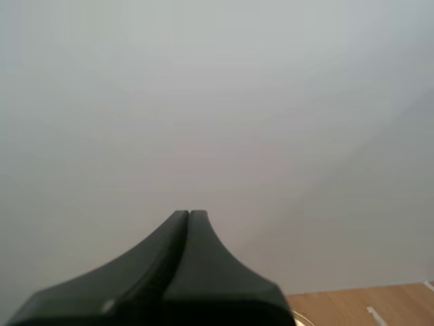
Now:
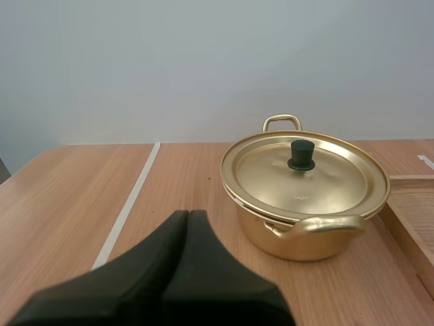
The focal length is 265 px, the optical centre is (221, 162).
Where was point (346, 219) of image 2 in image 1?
out of view
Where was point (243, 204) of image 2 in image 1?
out of view
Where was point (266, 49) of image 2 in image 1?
[236, 229]
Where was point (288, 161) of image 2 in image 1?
out of view
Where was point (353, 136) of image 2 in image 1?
[314, 288]
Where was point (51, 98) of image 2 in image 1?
[57, 272]
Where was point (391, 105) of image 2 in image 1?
[338, 263]
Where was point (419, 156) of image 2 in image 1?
[368, 308]
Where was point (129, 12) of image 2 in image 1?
[133, 209]
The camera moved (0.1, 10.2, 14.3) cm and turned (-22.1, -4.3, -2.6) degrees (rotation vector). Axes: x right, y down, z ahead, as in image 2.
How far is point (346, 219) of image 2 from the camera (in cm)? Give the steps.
Same point in image 1: out of view, so can't triangulate
Depth by eye ≈ 19.1 cm
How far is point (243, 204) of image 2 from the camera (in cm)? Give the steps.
Same point in image 1: out of view, so can't triangulate
Depth by eye ≈ 24.1 cm
